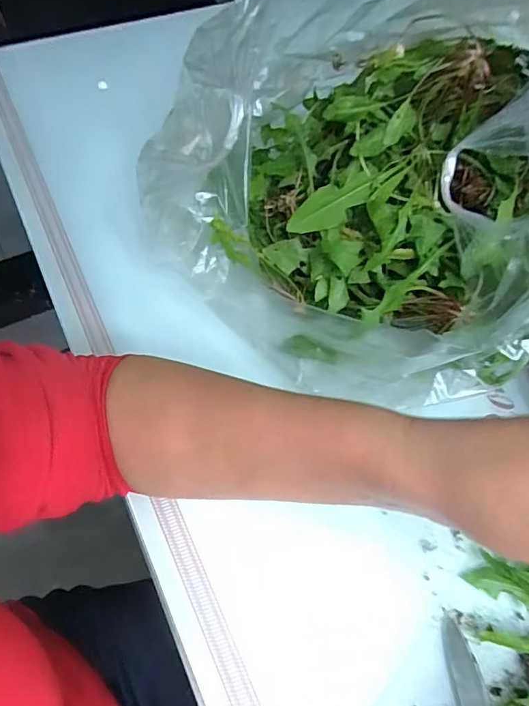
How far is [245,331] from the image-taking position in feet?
1.405

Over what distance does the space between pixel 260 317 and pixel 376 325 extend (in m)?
0.099

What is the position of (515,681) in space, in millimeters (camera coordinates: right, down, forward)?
(164, 216, 265)

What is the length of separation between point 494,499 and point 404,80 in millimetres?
364

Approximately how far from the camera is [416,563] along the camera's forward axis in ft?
1.011

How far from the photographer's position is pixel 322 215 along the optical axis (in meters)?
0.378

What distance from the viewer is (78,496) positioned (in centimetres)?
27.5

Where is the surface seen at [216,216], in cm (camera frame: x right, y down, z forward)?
(-4.1, -10.7, 44.4)

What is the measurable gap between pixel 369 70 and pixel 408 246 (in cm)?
14.4

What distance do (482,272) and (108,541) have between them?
93.6 cm

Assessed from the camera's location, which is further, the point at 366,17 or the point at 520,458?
the point at 366,17

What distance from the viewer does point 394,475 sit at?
0.595 ft

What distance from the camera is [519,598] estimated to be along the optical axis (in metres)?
0.289

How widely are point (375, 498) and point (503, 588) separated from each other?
0.176m

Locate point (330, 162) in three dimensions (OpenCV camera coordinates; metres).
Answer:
(0.057, -0.149, 0.439)

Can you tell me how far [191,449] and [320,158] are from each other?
298 mm

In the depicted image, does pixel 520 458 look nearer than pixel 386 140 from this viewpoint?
Yes

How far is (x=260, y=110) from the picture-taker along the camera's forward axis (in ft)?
1.510

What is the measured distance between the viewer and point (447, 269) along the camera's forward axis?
1.197ft

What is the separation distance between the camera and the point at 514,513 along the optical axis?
0.152 meters
